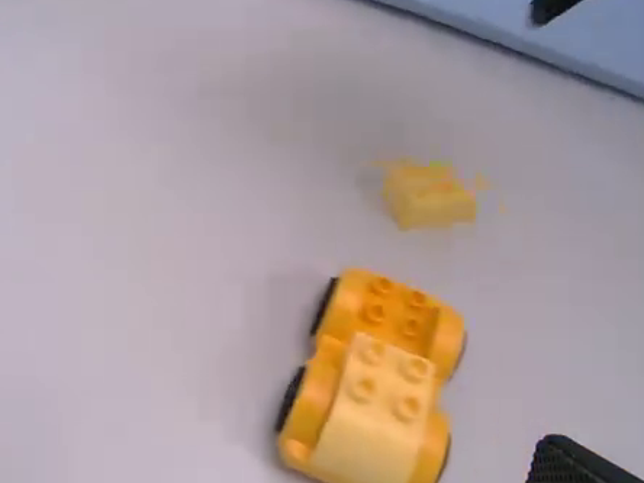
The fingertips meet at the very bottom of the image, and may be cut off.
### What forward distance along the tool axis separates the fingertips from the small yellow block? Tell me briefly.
The small yellow block: 21.4 cm.

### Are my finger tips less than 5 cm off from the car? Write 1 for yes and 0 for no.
0

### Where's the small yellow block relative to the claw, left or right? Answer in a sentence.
That's right.

